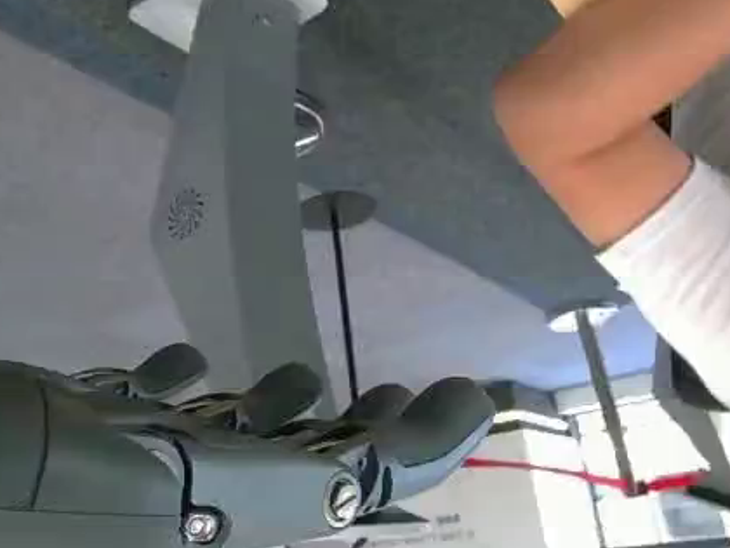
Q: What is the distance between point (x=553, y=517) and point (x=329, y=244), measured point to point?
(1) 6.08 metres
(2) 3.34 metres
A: (2)
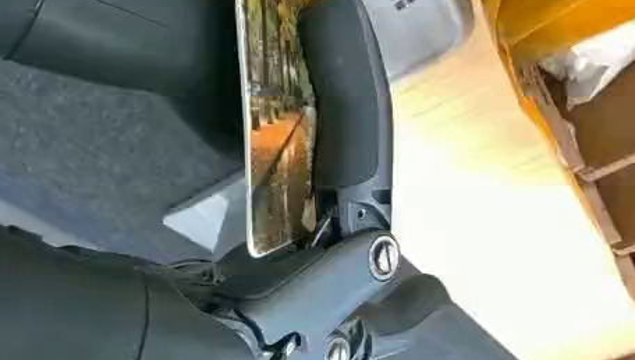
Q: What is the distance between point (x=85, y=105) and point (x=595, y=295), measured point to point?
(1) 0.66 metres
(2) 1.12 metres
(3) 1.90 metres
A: (2)
